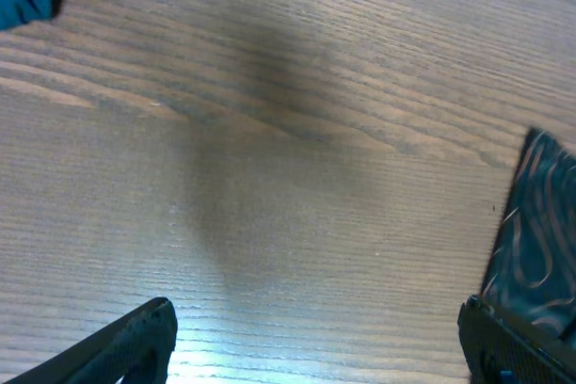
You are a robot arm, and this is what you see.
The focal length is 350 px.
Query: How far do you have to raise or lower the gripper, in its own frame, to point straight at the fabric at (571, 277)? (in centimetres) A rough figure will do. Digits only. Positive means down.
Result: 13
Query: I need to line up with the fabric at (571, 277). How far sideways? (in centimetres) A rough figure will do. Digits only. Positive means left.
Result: -23
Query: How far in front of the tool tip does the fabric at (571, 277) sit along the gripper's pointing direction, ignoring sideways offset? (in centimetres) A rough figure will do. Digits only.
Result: 17
